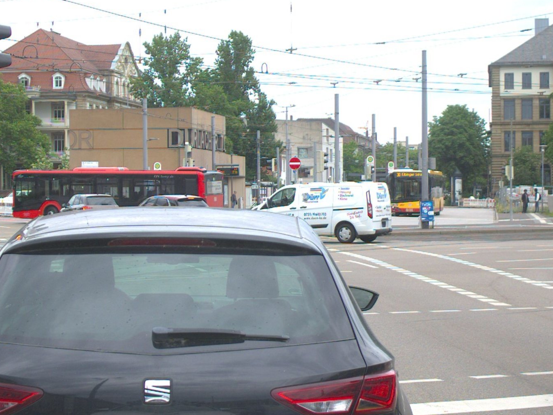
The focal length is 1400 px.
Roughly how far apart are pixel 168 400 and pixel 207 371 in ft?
0.49

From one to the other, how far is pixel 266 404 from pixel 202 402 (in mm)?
194

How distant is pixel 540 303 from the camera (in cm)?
2130

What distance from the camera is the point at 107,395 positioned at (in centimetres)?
413

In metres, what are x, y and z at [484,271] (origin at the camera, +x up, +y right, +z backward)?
(-1.27, 4.18, -28.31)

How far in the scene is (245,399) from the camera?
13.6 ft

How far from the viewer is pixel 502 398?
10971mm

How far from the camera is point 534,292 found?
2313 cm

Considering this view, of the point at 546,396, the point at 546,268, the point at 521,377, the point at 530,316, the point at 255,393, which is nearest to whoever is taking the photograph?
the point at 255,393

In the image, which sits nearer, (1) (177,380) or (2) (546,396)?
(1) (177,380)

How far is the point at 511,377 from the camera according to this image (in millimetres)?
12197

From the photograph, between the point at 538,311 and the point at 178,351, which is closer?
the point at 178,351

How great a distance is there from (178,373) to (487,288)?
20.1 metres

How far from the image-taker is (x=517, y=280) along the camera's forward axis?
2604 cm

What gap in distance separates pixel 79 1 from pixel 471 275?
947 cm

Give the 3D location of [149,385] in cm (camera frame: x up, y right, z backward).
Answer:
(-53, -38, -417)

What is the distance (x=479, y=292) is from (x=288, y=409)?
19136 millimetres

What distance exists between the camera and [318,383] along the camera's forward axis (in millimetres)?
4293

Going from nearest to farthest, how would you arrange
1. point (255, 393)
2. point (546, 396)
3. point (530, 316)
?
point (255, 393) < point (546, 396) < point (530, 316)

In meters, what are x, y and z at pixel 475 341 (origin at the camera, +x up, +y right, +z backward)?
(-1.47, 2.18, -15.45)

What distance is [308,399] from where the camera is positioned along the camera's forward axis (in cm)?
425

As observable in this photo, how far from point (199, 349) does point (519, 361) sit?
380 inches

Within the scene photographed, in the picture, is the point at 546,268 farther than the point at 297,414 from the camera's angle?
Yes
